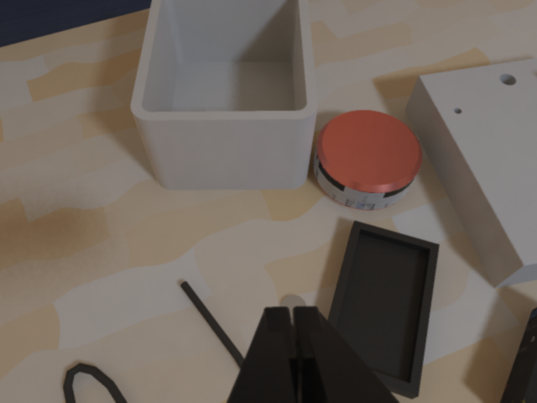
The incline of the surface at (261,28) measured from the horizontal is 90°.
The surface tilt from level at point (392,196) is 90°.
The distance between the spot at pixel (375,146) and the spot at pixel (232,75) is 16.6 cm.
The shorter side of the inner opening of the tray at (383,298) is 5.3 cm.
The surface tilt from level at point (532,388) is 1°.
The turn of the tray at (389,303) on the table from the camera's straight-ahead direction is 17°.
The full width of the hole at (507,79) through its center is 1.4 cm.
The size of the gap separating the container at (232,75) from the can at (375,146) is 0.5 cm.
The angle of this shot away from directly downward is 31°.
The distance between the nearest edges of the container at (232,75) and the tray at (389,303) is 5.6 cm.
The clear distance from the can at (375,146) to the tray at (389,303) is 1.6 cm.
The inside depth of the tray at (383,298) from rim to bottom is 0.8 cm.
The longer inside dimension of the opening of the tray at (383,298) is 9.9 cm.
